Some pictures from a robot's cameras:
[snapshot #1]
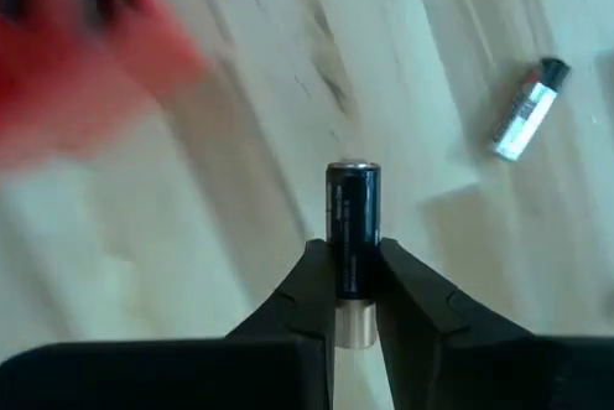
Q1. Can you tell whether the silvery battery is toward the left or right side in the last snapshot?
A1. right

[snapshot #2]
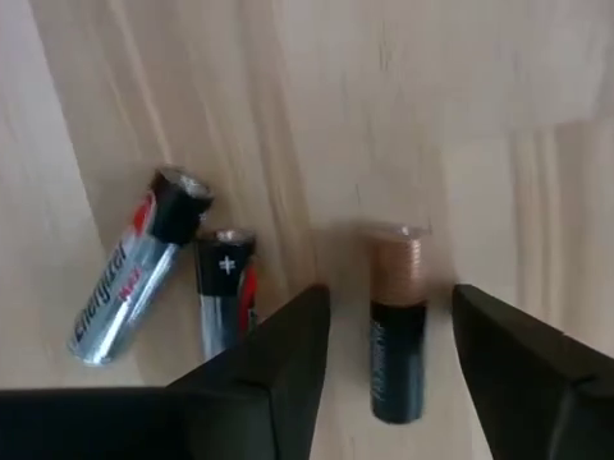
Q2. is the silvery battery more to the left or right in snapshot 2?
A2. left

